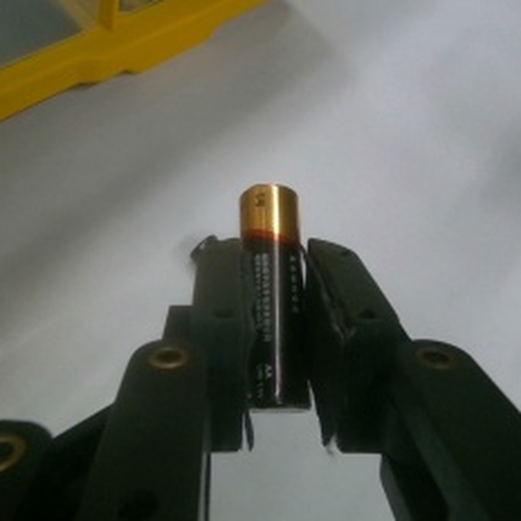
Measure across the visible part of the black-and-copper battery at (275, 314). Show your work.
Physical size ≈ 4.2 cm
Endpoints: (268, 184), (280, 408)
Size in the image = √((280 - 268)² + (408 - 184)²) = 224 px
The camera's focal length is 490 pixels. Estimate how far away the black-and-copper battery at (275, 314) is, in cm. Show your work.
Distance from the camera = focal length × physical size / size in the image = 490 × 4.2 / 224 = 9.2 cm
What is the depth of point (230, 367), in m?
0.07
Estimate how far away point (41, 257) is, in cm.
18.9
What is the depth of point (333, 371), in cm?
7.6
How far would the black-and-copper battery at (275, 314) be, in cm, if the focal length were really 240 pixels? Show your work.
Distance from the camera = focal length × physical size / size in the image = 240 × 4.2 / 224 = 4.5 cm
